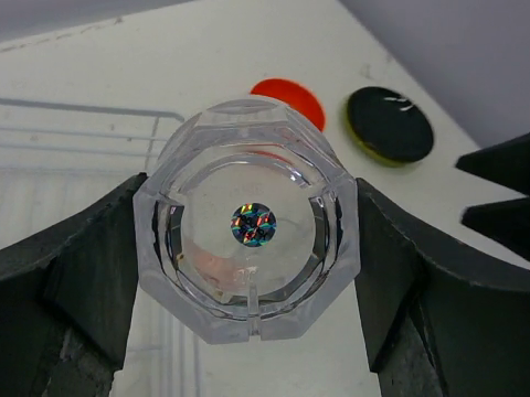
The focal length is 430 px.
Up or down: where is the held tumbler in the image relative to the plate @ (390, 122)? down
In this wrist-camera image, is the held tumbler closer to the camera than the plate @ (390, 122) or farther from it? closer
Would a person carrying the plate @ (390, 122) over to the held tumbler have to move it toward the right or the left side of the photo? left
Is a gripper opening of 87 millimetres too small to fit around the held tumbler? no
